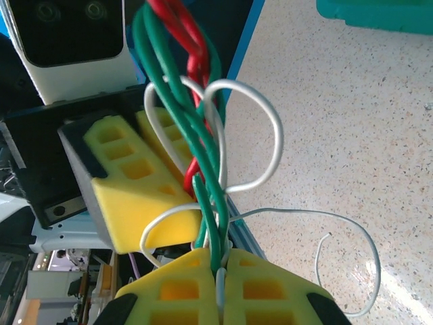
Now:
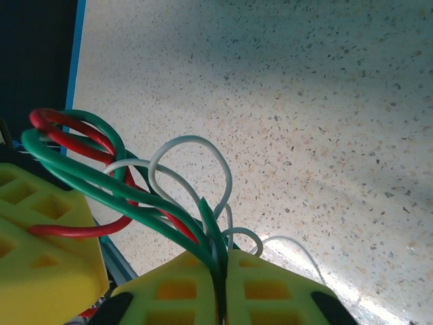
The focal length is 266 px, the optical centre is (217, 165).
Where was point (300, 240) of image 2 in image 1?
out of view
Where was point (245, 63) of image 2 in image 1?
out of view
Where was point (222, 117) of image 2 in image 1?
[412, 146]
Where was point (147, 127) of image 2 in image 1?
[312, 136]
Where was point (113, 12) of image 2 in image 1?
[291, 23]
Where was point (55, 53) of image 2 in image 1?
[222, 52]
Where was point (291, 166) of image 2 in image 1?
out of view
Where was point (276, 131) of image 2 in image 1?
out of view
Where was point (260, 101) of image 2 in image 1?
out of view
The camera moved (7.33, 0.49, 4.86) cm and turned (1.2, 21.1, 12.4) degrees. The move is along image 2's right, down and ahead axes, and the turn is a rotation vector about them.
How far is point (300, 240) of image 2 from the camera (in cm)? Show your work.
In image 1: out of view, so can't triangulate
Depth by eye ≈ 19.9 cm
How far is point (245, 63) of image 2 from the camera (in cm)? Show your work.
In image 1: out of view, so can't triangulate
Depth by eye ≈ 23.9 cm
